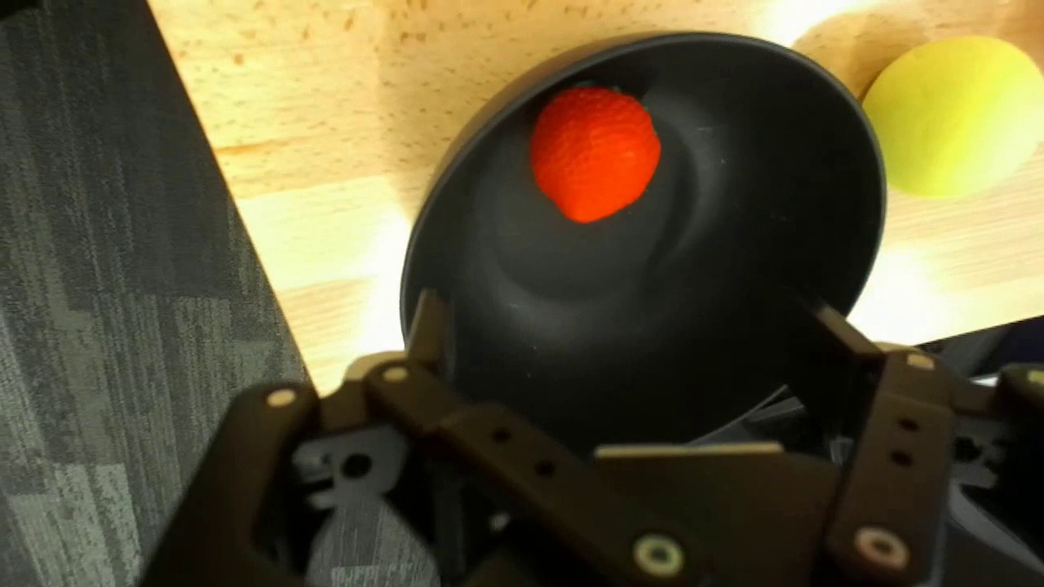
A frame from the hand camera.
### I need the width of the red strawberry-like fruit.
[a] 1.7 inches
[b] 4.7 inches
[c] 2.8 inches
a

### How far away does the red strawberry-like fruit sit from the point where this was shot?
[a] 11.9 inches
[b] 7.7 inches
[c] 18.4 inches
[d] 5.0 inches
b

